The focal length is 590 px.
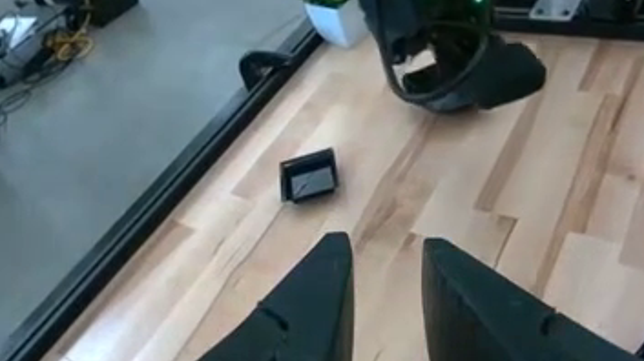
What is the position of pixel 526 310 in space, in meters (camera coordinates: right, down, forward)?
(0.026, 0.017, 0.076)

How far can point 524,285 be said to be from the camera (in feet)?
1.572

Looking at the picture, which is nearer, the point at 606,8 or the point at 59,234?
the point at 606,8

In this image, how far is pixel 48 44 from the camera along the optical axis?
10.500 ft

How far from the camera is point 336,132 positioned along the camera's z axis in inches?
27.00

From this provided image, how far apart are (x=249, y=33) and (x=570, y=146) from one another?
2.414 metres

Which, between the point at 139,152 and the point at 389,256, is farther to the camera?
the point at 139,152

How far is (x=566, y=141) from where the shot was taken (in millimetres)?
571

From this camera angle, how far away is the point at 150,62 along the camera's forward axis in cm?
289.6

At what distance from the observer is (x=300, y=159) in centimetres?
64.9

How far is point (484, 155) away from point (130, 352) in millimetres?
388

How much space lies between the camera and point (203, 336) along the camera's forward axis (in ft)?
1.775

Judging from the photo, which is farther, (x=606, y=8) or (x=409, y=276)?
(x=606, y=8)

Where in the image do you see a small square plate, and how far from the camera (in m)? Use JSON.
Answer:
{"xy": [309, 175], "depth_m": 0.636}

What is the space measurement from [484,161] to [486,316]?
53.1cm

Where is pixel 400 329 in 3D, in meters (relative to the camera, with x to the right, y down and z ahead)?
(0.064, 0.121, 0.486)

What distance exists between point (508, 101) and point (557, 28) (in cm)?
26.5

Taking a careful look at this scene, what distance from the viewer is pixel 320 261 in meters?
0.093
